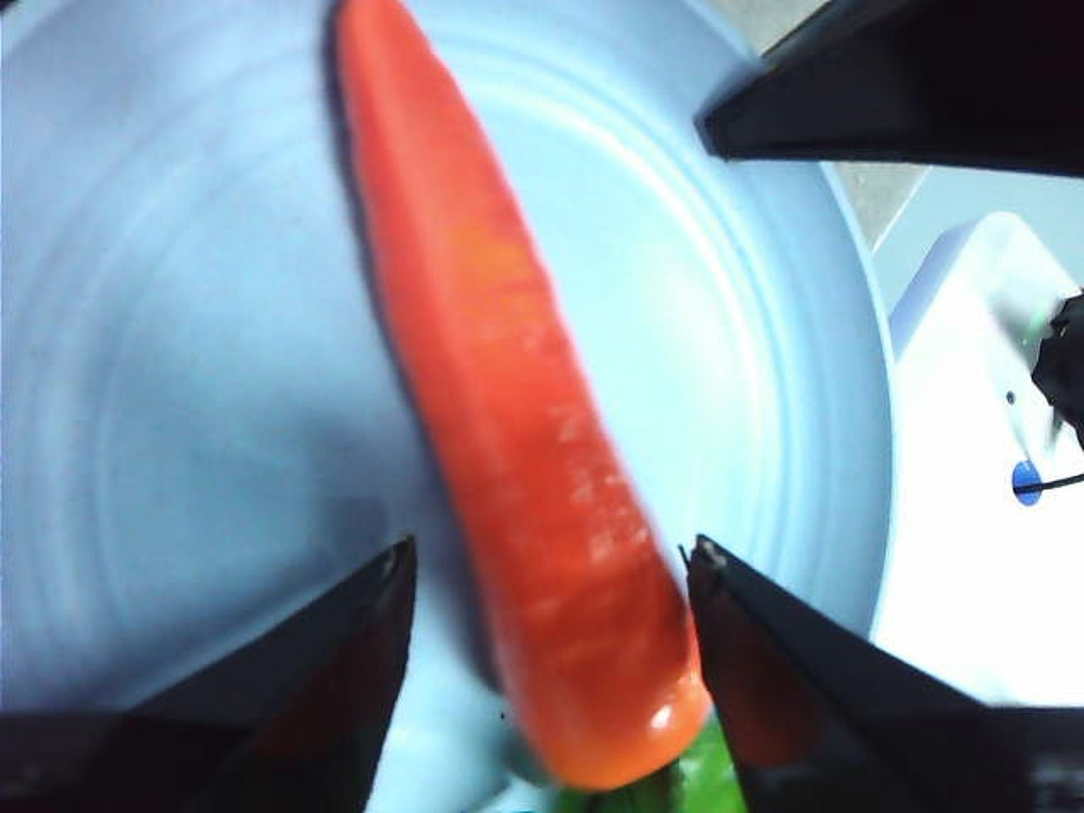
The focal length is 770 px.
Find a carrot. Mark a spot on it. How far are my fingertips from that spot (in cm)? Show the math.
Where the fingertips would meet: at (561, 592), depth ≈ 12.3 cm
Carrot: at (588, 625), depth ≈ 13.3 cm
Forward = object depth − fingertip depth = 13.3 − 12.3 = 1.0 cm
Right of the fingertips ≈ 0.5 cm
Down from the fingertips ≈ 0.8 cm
Distance = √(forward² + right² + down²) = √(1.0² + 0.5² + 0.8²) = 1.4 cm
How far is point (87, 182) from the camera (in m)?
0.12
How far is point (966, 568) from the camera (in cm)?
32.2
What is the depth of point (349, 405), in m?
0.15
